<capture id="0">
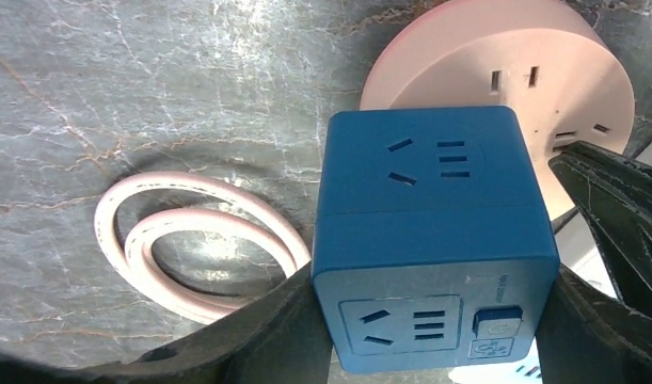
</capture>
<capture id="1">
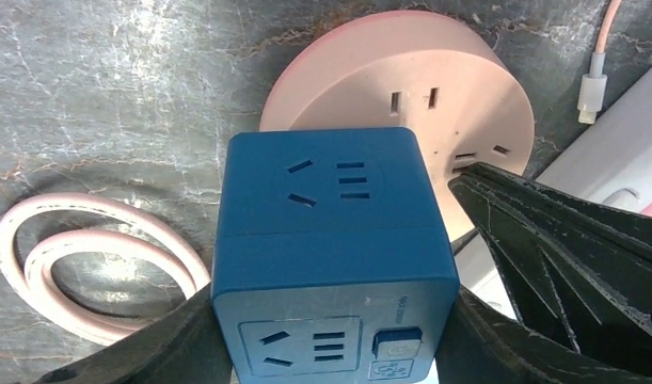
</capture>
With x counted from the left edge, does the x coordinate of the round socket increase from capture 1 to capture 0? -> yes
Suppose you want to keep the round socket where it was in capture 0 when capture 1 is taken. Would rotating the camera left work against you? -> no
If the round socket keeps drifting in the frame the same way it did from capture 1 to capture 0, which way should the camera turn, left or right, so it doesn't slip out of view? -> right
